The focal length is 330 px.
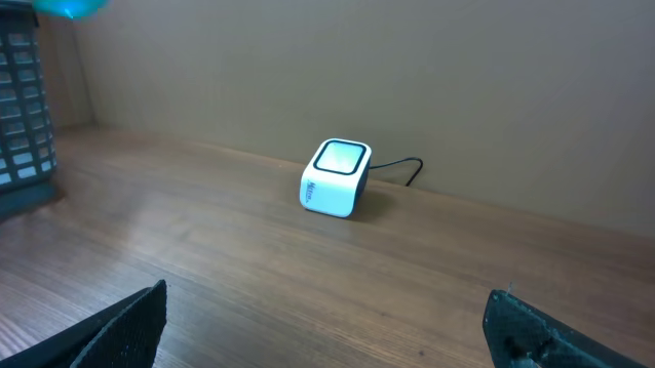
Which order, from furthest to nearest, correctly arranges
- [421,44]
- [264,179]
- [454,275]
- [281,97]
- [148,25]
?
[148,25] > [281,97] > [264,179] > [421,44] > [454,275]

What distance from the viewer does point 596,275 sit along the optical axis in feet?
1.37

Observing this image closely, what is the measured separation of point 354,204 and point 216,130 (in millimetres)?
432

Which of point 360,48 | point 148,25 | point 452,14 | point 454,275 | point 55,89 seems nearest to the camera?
point 454,275

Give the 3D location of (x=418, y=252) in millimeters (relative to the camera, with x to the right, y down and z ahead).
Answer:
(120, 91, 442)

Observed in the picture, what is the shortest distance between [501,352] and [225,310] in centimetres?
30.2

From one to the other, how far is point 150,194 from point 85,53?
57.7 centimetres

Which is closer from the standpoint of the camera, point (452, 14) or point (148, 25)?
point (452, 14)

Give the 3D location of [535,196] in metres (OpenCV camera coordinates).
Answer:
(0.347, 0.021, 0.555)

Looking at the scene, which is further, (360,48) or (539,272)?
(360,48)

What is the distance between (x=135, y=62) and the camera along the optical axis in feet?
2.62

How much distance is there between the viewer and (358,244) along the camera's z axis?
0.45 m

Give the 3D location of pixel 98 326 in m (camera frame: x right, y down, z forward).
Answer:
(-0.048, 0.030, 0.069)

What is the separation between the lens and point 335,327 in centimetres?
32.3

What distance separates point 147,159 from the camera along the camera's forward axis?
0.69 metres

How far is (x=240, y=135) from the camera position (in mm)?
754

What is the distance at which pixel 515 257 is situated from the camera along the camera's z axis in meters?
0.45

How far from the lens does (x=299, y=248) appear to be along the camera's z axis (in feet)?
1.43

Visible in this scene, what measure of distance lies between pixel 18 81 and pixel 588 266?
80.0 centimetres

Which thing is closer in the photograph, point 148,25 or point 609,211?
point 609,211

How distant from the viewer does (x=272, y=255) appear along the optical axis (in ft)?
1.38

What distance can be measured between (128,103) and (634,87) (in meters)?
1.02

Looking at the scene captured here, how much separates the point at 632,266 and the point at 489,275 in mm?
208
